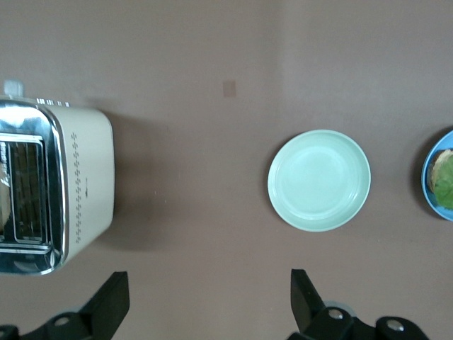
Question: If a spotlight crossed the photo starting at the right edge, would it light the toaster seen at (85, 177) before or after lighting the centre?
Answer: after

Question: If you read the photo like a line of Hebrew text, does the green plate seen at (318, 180) come after or before the middle?
Answer: before

